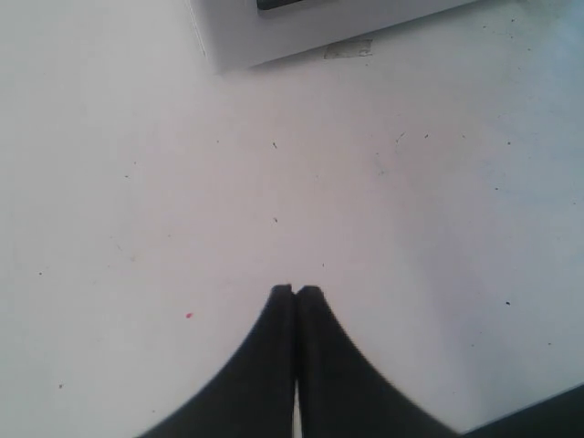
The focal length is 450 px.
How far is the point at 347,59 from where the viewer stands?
467 mm

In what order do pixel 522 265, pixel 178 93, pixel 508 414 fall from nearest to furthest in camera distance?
pixel 508 414
pixel 522 265
pixel 178 93

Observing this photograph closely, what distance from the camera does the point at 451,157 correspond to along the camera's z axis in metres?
0.423

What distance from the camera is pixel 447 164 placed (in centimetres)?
42.0

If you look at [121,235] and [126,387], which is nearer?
[126,387]

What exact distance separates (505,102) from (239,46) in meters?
0.264

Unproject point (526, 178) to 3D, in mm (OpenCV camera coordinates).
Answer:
(216, -19, 414)

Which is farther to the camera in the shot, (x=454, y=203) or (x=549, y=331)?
(x=454, y=203)

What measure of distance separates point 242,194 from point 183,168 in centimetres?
6.2

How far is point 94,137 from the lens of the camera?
0.438 m

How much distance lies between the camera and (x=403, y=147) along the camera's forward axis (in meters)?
0.428

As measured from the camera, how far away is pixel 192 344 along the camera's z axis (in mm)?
362

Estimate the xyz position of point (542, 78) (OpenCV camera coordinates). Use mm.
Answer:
(253, -120, 456)

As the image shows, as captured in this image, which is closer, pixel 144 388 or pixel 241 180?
pixel 144 388

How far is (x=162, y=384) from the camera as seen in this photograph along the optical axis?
0.351 meters

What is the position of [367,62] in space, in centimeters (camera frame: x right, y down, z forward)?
(8.0, -14.1, 46.6)

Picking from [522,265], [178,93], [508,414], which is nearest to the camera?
[508,414]

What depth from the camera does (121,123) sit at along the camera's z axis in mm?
443

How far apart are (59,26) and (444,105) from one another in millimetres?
415

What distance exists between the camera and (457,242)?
39.1 cm

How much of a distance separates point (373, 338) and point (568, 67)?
13.43 inches

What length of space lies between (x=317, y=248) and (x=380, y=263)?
0.056 m

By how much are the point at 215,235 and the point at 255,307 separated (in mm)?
72
